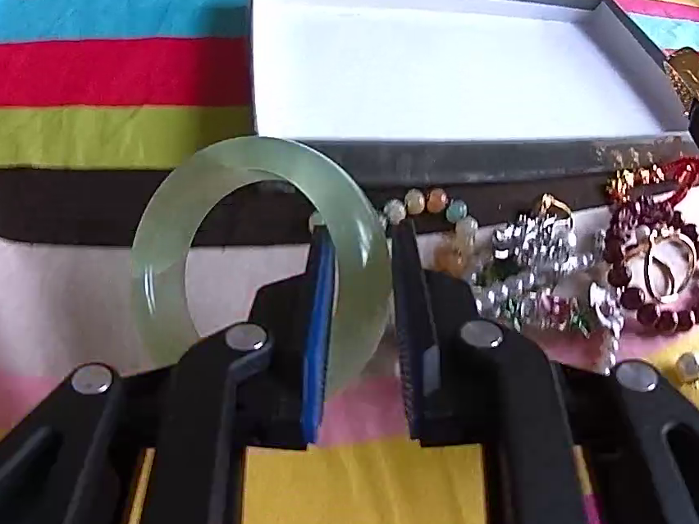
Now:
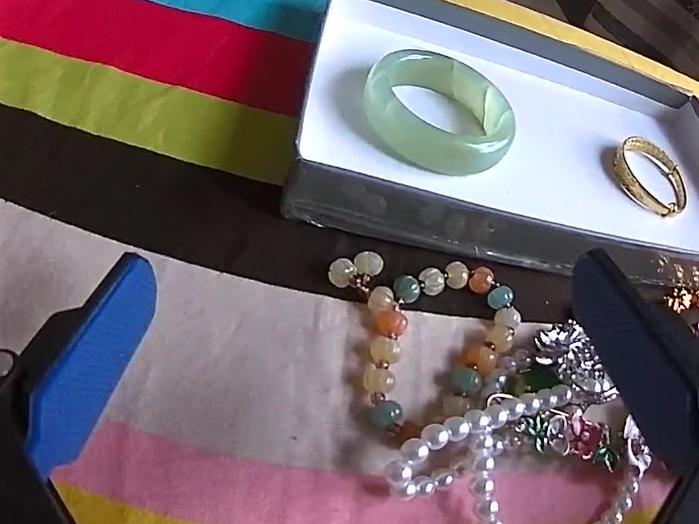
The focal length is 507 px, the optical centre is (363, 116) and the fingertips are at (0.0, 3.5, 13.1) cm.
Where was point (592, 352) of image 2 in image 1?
[546, 238]
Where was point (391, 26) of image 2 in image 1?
[314, 1]
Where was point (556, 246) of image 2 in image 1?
[497, 158]
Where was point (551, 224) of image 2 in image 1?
[489, 141]
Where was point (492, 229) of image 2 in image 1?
[436, 158]
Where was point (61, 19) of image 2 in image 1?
[23, 76]
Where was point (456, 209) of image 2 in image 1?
[402, 149]
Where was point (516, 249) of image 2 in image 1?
[462, 169]
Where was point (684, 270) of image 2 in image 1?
[622, 153]
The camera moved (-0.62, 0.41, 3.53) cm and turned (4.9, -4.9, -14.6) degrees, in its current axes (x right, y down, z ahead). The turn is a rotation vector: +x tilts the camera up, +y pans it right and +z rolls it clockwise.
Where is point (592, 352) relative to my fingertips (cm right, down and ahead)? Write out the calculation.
In image 1: (546, 238)
Lens distortion: too large to triangulate
Depth ≈ 16.6 cm
Right of the camera ≈ 8.8 cm
Down from the camera ≈ 9.1 cm
From the fingertips = (right, down, depth) - fingertips = (8.8, 9.1, 16.6) - (0.0, 3.5, 13.1) = (8.8, 5.6, 3.5) cm
Between the fingers? no
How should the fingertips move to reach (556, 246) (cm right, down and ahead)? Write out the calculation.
In image 1: (497, 158)
Lens distortion: too large to triangulate
Depth ≈ 18.9 cm
Right of the camera ≈ 7.8 cm
Down from the camera ≈ 5.3 cm
From the fingertips = (right, down, depth) - fingertips = (7.8, 5.3, 18.9) - (0.0, 3.5, 13.1) = (7.8, 1.8, 5.8) cm
Between the fingers? no
